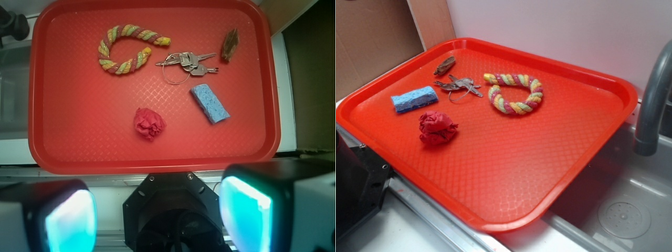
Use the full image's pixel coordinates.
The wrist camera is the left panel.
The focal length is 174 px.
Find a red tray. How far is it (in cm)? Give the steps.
Position in the image: (46, 152)
Endpoints: (29, 87), (275, 87)
Size in pixels = 275 - 29 = 246 px
True size ~ 41.4 cm
Depth = focal length * true size / size in pixels = 174 * 41.4 / 246 = 29.3 cm
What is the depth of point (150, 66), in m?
0.29
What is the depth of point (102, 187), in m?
0.28
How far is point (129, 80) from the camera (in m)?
0.29
